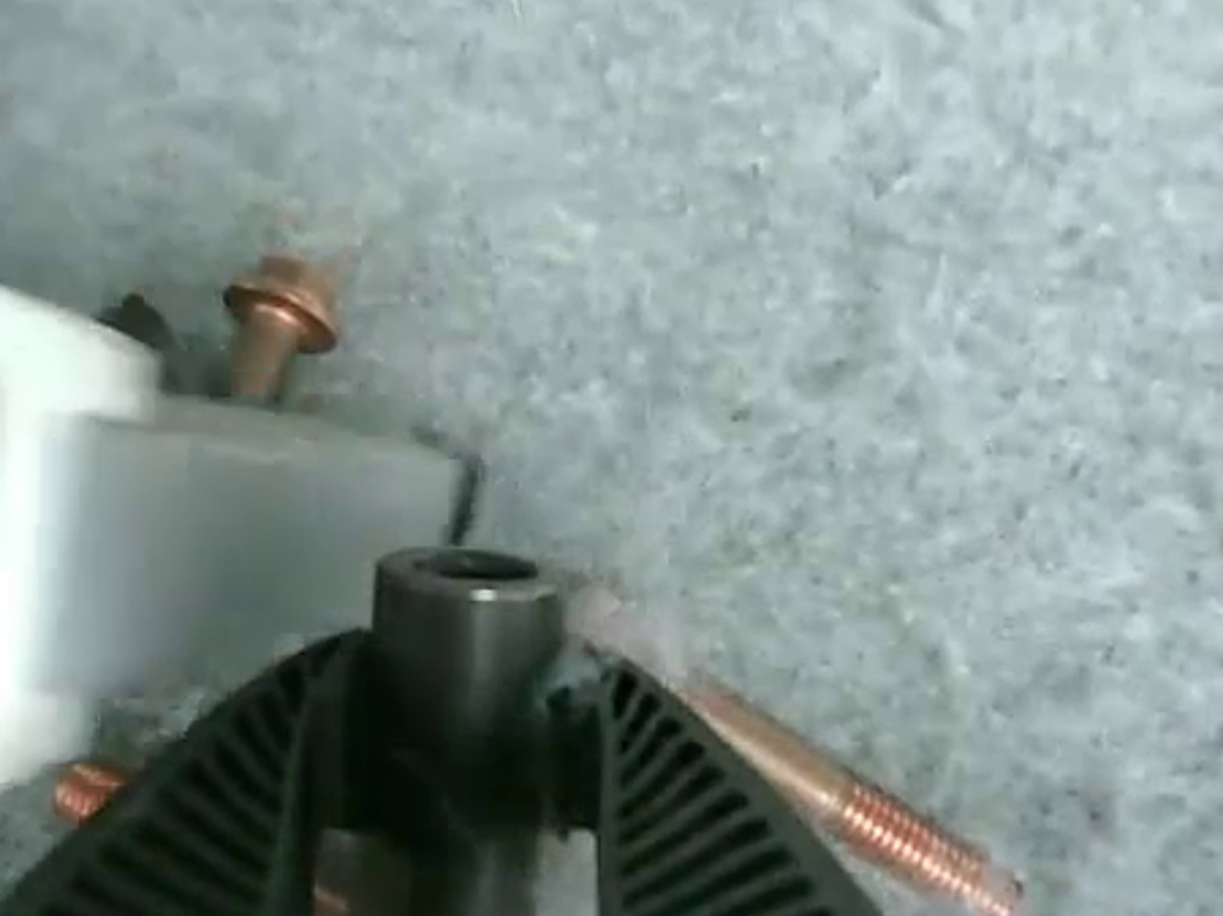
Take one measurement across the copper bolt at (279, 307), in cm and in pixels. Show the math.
True size: about 2.1 cm
Opposite edges: (279, 256), (279, 384)
Size in pixels = 384 - 256 = 128 px
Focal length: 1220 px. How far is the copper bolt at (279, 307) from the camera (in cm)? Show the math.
Distance = focal length * true size / size in pixels = 1220 * 2.1 / 128 = 20.0 cm
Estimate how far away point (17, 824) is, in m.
0.170
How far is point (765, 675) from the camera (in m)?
0.180
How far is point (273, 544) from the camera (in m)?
0.120
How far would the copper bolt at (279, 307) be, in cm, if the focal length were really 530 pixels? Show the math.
Distance = focal length * true size / size in pixels = 530 * 2.1 / 128 = 8.7 cm
